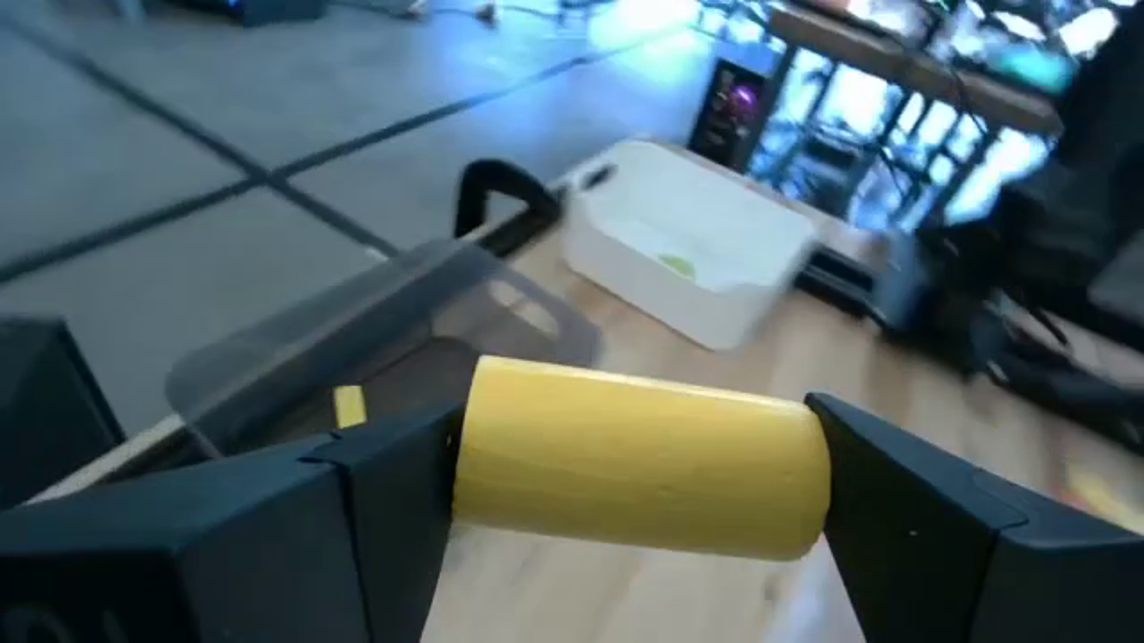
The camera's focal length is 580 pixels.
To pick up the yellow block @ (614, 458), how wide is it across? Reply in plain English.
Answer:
The span of the yellow block @ (614, 458) from edge to edge is 0.027 meters.
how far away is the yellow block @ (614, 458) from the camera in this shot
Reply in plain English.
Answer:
Measured from the camera, the yellow block @ (614, 458) is 0.092 meters away.
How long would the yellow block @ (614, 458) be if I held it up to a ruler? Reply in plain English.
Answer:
At its longest, the yellow block @ (614, 458) measures roughly 0.059 meters.
